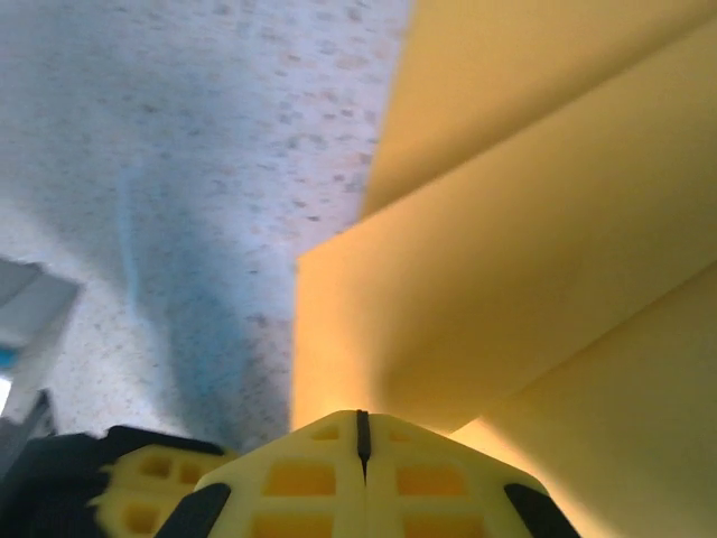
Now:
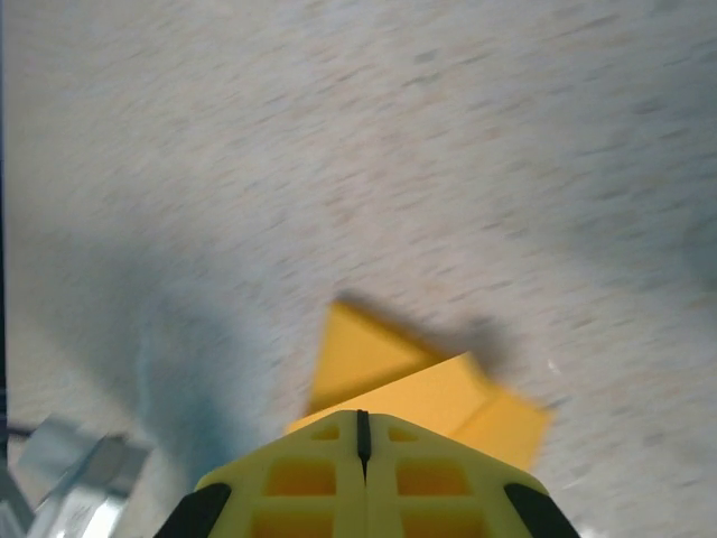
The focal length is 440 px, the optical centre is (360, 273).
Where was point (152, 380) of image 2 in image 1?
[102, 221]
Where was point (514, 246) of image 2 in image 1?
out of view
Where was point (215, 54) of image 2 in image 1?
out of view
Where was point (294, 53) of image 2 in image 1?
out of view
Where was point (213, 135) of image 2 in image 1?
out of view
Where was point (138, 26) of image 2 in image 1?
out of view
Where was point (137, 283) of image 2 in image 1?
[64, 73]
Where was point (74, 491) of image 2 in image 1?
out of view
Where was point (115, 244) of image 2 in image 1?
[28, 18]
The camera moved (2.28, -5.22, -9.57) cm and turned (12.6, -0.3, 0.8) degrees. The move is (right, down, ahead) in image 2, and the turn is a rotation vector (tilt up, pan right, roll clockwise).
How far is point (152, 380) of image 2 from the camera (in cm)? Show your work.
In image 1: (102, 221)
Lens distortion: small
Corrected for the turn = (102, 221) rotated by (-12.6, 0.3, -0.8) degrees = (105, 322)
Disparity in y = 322 - 380 = -58 px
Pixels from centre = 322 - 273 = 49 px
Depth = (focal length × move down - pixels from centre × move ahead) / disparity = (440 × (-5.22) - 49 × (-9.57)) / (-58) = (-2296.8 - (-468.93)) / (-58) = -1827.87 / (-58) = 31.5 cm
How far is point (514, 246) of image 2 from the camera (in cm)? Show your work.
In image 1: out of view, so can't triangulate
Depth by eye ≈ 14.0 cm
